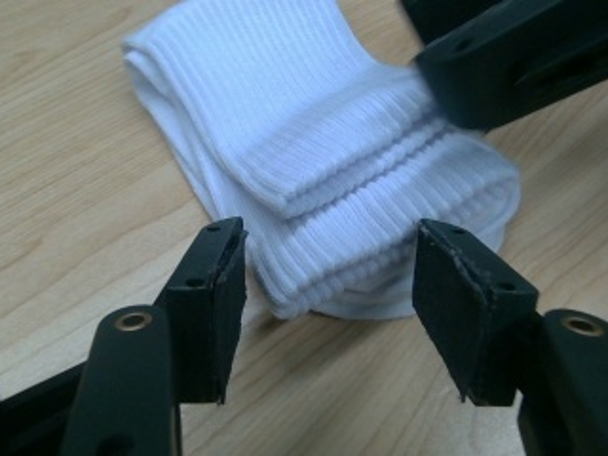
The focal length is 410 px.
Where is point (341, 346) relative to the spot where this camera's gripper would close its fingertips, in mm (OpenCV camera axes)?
(4, 26, 2)

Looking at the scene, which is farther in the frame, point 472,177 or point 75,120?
point 75,120

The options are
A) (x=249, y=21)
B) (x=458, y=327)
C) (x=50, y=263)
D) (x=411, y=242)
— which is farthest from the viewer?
(x=249, y=21)

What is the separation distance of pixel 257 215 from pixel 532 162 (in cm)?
10.6

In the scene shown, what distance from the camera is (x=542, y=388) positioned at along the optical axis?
0.064m

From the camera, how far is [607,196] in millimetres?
145

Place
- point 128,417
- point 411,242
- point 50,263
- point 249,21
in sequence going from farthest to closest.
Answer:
point 249,21 → point 50,263 → point 411,242 → point 128,417

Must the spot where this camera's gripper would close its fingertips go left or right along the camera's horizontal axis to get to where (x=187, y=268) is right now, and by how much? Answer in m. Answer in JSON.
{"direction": "left", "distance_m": 0.028}

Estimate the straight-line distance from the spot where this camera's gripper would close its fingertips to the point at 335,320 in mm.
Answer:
20

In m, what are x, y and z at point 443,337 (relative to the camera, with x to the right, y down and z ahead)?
(0.028, 0.022, 0.083)

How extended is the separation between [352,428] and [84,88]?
0.531ft

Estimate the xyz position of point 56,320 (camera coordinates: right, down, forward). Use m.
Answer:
(-0.072, 0.027, 0.117)

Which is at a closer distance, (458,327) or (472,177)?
(458,327)

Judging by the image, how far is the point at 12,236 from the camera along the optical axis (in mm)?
131

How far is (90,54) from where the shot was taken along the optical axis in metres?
0.178

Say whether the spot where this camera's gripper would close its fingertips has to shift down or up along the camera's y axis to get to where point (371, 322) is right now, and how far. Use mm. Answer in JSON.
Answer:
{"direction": "down", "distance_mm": 20}

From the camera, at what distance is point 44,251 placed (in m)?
0.128

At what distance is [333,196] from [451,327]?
47 millimetres

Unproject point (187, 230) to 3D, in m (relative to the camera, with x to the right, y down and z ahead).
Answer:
(-0.038, 0.001, 0.133)

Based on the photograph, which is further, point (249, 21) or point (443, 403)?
point (249, 21)

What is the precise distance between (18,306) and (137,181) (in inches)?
2.11

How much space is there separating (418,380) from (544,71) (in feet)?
0.263

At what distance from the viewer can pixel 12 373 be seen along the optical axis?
4.29 inches

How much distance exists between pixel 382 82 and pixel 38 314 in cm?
12.3

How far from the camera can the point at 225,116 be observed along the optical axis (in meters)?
0.136

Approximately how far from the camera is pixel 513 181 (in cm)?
11.7

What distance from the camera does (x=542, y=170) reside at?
5.90 inches
